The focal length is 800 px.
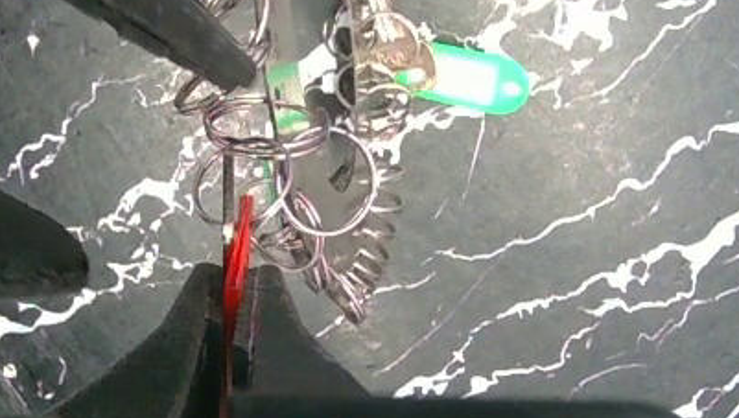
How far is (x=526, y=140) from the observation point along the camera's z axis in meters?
0.298

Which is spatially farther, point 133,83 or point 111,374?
point 133,83

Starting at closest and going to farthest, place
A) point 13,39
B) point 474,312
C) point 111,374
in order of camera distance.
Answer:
1. point 111,374
2. point 13,39
3. point 474,312

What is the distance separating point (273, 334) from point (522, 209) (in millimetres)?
212

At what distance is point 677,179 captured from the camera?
0.302m

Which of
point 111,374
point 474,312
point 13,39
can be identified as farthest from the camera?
point 474,312

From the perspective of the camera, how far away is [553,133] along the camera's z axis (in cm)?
29.7

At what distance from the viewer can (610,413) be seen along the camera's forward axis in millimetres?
37

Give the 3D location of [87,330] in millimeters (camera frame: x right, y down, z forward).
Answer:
(-117, 51, 323)

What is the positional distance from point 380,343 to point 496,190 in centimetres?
7.7

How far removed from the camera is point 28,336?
12.74 inches

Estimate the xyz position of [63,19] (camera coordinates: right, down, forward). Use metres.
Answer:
(-0.113, -0.070, 0.284)

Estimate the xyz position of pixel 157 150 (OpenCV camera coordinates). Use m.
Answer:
(-0.081, -0.023, 0.299)

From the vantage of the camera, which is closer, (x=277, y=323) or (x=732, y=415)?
(x=277, y=323)

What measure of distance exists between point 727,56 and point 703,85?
1.2 centimetres

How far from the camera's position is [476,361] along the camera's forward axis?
0.326 m

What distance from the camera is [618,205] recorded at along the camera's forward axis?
0.305 metres

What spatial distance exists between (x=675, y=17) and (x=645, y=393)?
5.71 inches

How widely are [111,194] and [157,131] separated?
32 mm

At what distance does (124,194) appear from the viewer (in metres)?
0.304

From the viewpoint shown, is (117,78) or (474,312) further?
(474,312)

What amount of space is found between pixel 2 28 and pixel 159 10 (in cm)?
22.0

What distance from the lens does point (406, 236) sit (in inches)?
12.17
